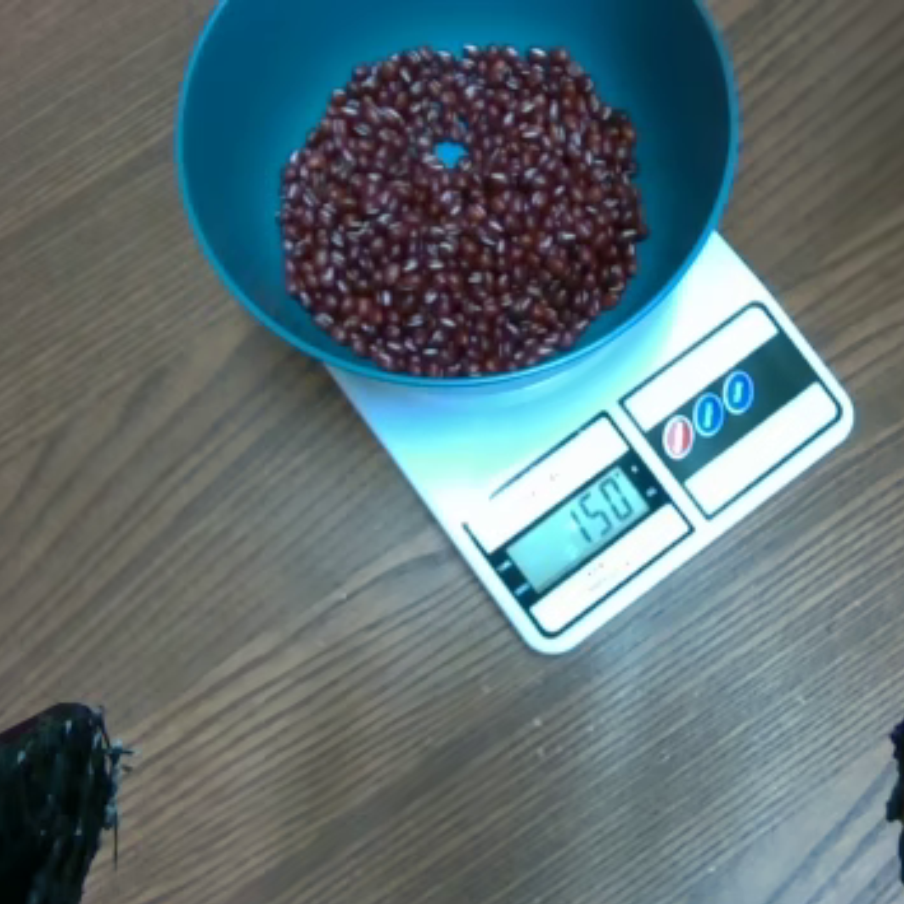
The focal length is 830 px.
TCP correction for the round blue bowl at pixel column 281, row 49 = left: 8 cm; up: 7 cm
the round blue bowl at pixel column 281, row 49 observed depth = 28 cm
the white rectangular digital kitchen scale at pixel column 586, row 472 left/right of gripper = right
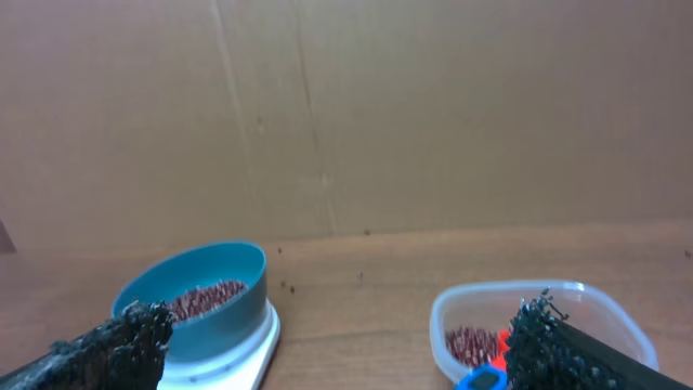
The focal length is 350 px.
TCP correction for the scale at pixel column 234, row 369 = left: 11 cm; down: 25 cm
the bowl at pixel column 232, row 260 observed depth = 47 cm
the bowl at pixel column 232, row 260 left/right of gripper = left
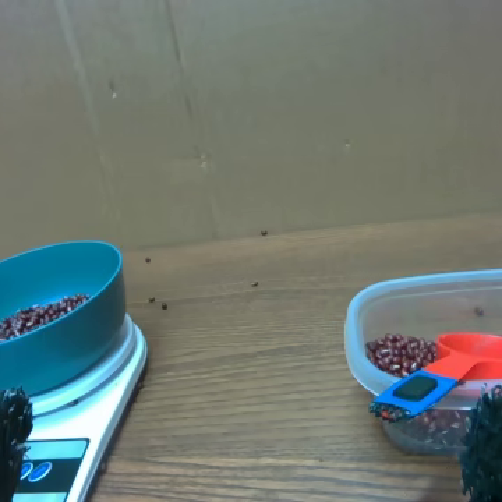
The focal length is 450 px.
the scale at pixel column 81, row 410 observed depth = 34 cm
the bowl at pixel column 35, row 361 left/right of gripper = left
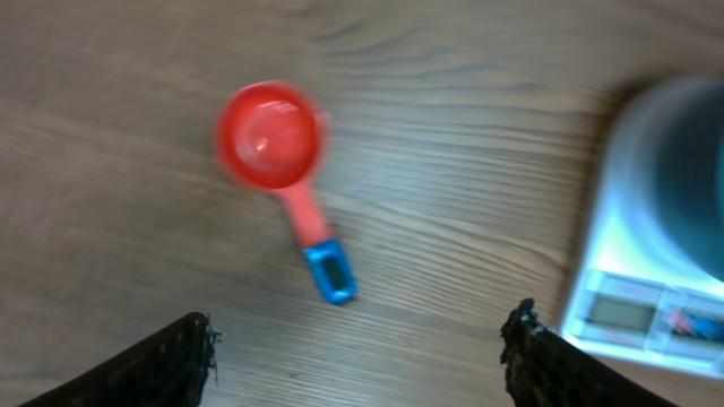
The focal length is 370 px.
the white scale at pixel column 645, row 292 observed depth = 28 cm
the scoop at pixel column 273, row 122 left/right of gripper = left
